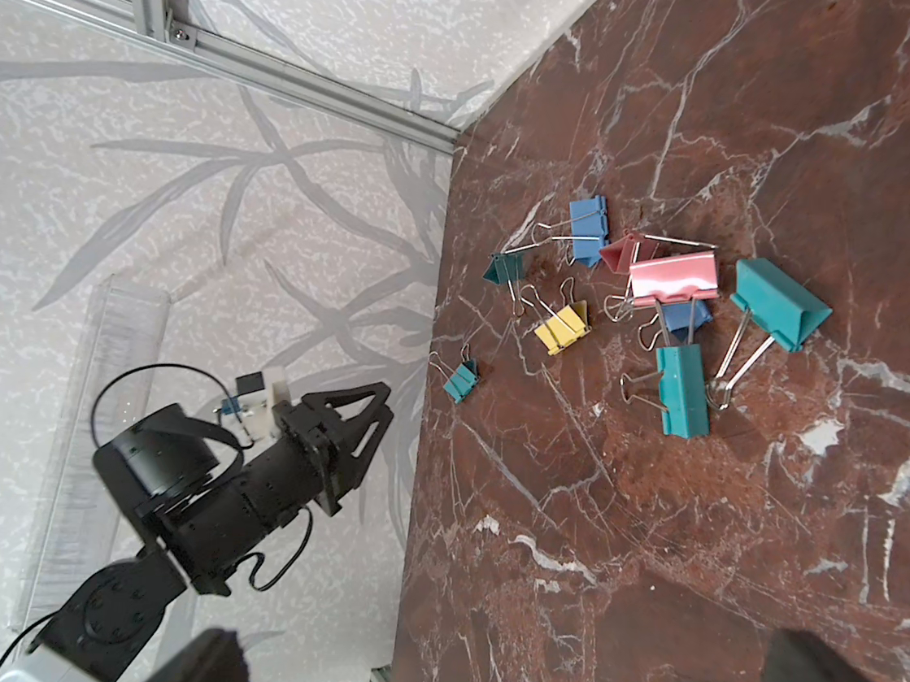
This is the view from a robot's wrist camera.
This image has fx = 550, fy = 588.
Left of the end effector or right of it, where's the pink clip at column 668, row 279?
right
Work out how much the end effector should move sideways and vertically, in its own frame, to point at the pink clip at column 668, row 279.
It's 0.101 metres to the right and 0.033 metres down in the gripper's frame.
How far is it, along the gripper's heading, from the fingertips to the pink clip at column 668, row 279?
Still 0.256 metres.
